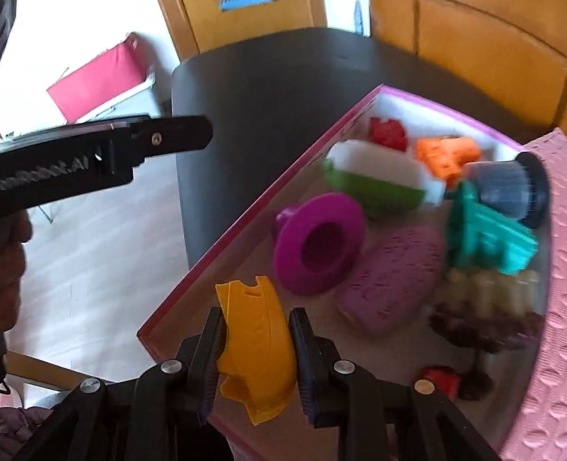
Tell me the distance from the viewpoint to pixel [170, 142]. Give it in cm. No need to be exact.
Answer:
11
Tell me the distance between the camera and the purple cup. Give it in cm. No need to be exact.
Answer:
14
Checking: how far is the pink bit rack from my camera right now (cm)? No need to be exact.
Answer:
no pink bit rack visible
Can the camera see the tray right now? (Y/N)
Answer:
Y
